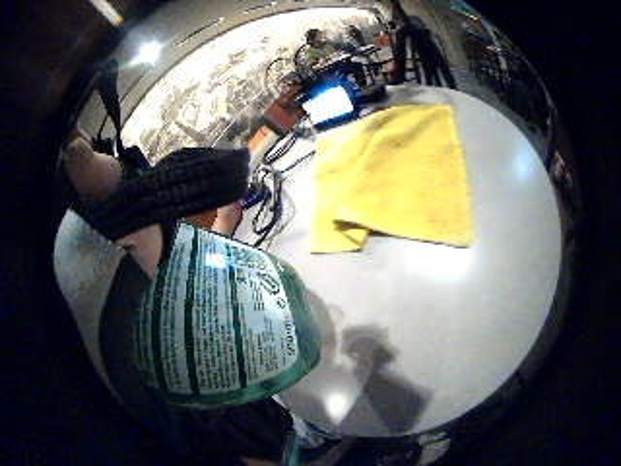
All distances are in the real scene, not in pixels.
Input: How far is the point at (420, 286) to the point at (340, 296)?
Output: 92 millimetres
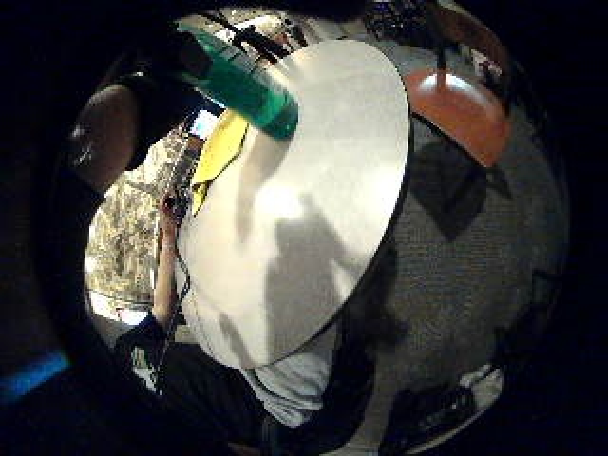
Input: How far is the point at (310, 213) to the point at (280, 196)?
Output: 32 millimetres
